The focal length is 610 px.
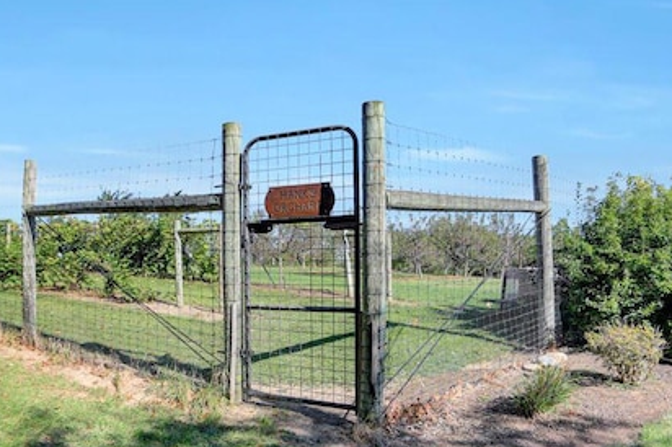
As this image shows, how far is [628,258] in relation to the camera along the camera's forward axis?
331 inches

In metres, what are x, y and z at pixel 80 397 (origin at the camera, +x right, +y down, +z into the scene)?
(-2.52, 1.72, 5.76)

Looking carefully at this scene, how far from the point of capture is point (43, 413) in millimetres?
5177

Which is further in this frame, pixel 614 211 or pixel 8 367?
pixel 614 211

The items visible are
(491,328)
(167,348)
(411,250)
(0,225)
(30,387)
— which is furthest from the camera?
(0,225)

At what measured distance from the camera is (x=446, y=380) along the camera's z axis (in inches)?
270

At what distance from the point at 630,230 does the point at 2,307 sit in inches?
436

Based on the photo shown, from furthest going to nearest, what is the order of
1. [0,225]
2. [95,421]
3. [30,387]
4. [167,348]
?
[0,225]
[167,348]
[30,387]
[95,421]

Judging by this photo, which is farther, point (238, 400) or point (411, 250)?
point (411, 250)

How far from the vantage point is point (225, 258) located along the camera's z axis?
583 cm

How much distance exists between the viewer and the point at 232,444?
4524 millimetres

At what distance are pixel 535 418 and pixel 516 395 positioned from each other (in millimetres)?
286

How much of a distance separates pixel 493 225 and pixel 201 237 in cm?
724

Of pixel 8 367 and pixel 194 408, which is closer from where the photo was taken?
pixel 194 408

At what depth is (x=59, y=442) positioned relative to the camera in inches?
176

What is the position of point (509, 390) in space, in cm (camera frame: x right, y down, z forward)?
(176, 172, 633)

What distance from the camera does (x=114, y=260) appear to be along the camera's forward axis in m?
14.0

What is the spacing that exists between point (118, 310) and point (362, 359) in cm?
799

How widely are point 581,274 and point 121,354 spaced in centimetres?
637

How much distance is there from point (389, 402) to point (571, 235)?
4.94 m

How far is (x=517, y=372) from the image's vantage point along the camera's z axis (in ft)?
23.9

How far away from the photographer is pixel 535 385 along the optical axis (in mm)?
5409

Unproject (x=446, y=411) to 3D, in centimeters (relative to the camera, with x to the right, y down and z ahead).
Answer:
(98, 169, 546)
